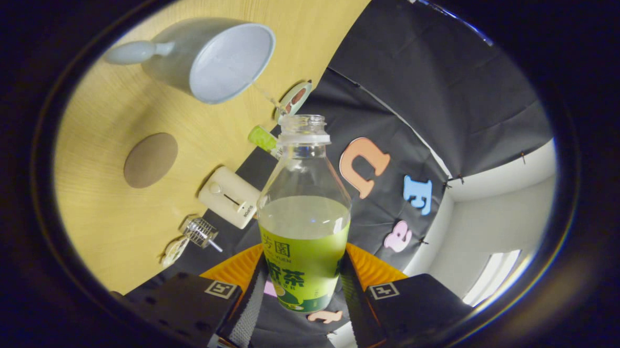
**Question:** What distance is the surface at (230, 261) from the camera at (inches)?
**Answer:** 3.6

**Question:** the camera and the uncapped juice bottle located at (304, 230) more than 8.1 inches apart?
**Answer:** No.

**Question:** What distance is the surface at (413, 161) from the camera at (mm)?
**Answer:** 1031

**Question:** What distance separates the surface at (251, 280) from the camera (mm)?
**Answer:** 76

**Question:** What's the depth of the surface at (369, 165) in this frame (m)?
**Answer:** 0.908

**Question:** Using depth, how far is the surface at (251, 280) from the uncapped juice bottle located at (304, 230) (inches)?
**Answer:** 2.0

